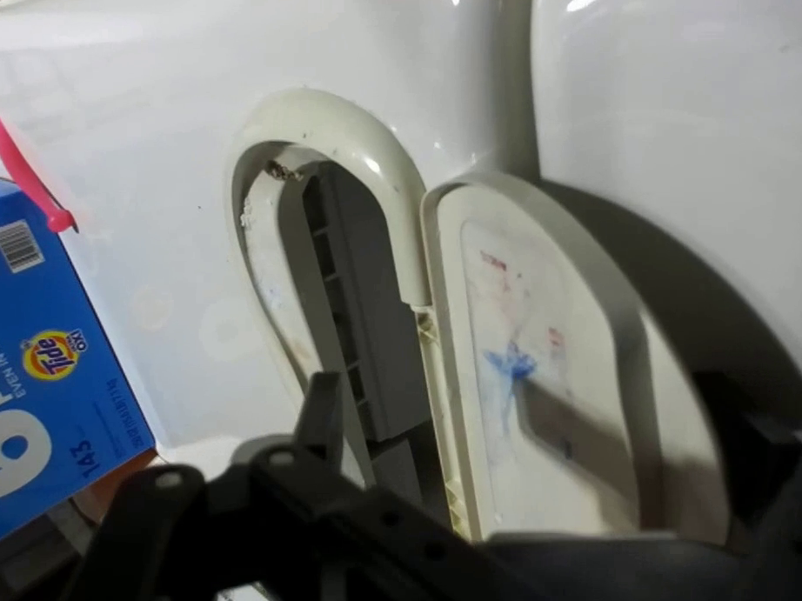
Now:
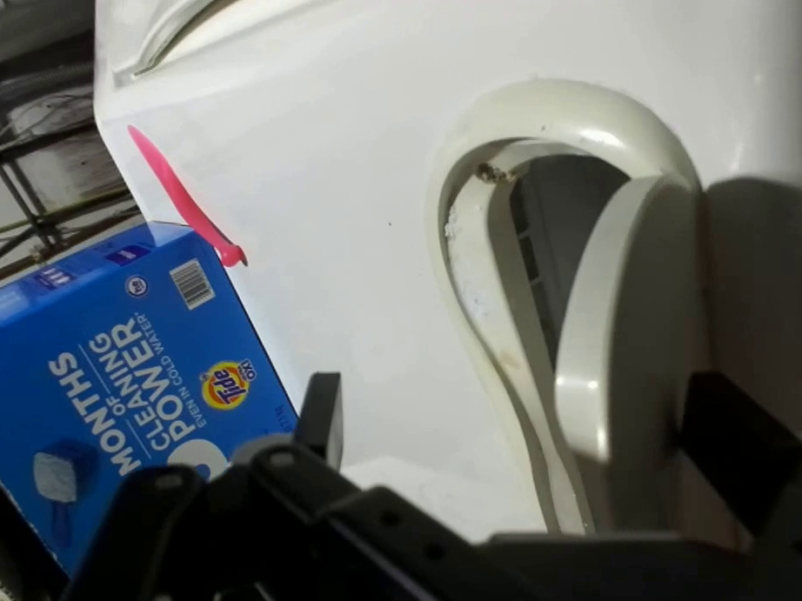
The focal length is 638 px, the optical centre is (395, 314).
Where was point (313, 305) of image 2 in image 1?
[140, 280]
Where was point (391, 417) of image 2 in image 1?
[214, 398]
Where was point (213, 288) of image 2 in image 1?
[43, 252]
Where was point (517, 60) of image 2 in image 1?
[294, 67]
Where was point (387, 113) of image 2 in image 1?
[193, 98]
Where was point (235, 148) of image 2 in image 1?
[61, 110]
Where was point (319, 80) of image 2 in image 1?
[135, 54]
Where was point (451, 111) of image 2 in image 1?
[245, 106]
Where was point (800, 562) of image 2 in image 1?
on the gripper
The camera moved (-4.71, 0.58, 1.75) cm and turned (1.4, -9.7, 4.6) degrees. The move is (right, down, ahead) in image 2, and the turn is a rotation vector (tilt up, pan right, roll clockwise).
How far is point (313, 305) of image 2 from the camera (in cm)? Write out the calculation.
Same point in image 1: (140, 280)
Lens distortion: small
Corrected for the turn = (140, 280) rotated by (-1.4, 9.7, -4.6) degrees = (257, 312)
Disparity in x = 257 - 313 = -56 px
Pixels from centre = 257 - 395 = -138 px
Depth = (focal length × move right - pixels from centre × move ahead) / disparity = (638 × (-4.71) - (-138) × 1.75) / (-56) = (-3004.98 - (-241.5)) / (-56) = -2763.48 / (-56) = 49.3 cm
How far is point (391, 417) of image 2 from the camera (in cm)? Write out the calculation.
Same point in image 1: (214, 398)
Lens distortion: small
Corrected for the turn = (214, 398) rotated by (-1.4, 9.7, -4.6) degrees = (333, 421)
Disparity in x = 333 - 391 = -58 px
Pixels from centre = 333 - 395 = -62 px
Depth = (focal length × move right - pixels from centre × move ahead) / disparity = (638 × (-4.71) - (-62) × 1.75) / (-58) = (-3004.98 - (-108.5)) / (-58) = -2896.48 / (-58) = 49.9 cm
